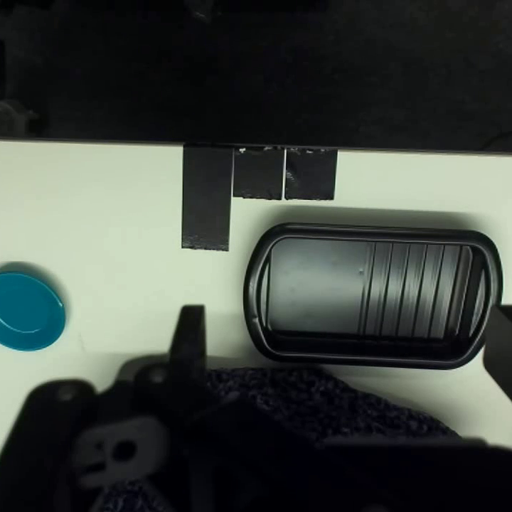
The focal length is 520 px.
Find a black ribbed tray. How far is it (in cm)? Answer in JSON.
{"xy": [368, 296], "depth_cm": 55.3}
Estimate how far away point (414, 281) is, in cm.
54.5
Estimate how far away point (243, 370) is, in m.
0.582
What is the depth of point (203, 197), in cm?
53.3
